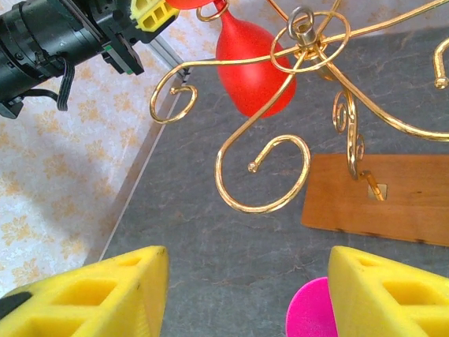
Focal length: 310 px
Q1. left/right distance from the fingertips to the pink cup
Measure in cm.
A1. right: 6.0

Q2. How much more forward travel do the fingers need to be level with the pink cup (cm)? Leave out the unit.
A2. 12.6

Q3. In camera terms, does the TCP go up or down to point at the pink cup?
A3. down

